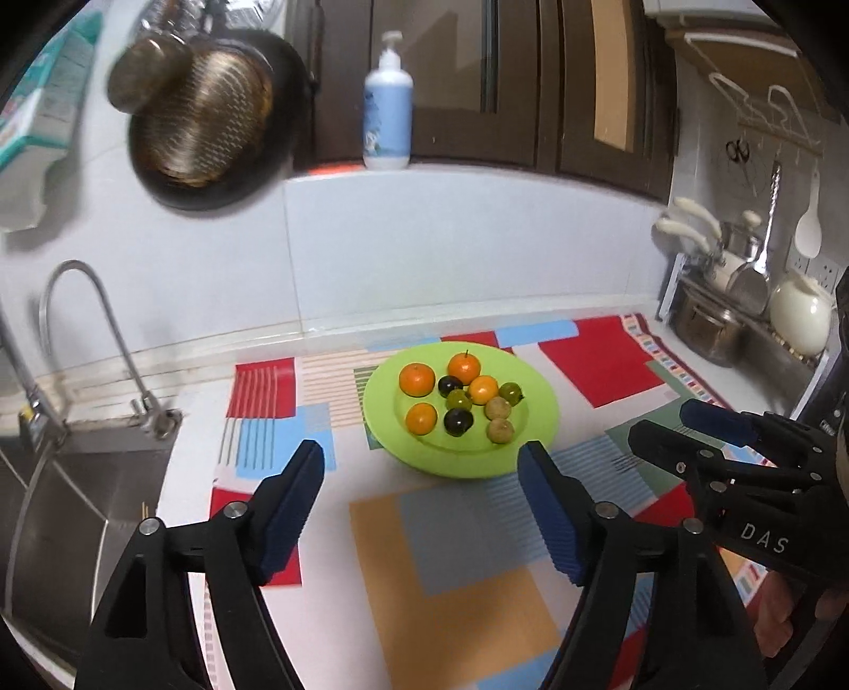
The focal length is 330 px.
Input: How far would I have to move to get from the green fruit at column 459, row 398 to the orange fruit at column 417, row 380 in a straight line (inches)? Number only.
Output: 2.1
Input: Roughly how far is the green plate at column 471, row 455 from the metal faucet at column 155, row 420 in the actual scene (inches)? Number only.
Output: 15.2
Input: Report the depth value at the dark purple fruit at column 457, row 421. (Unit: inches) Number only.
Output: 12.6
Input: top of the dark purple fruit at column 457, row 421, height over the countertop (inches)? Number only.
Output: 1.1
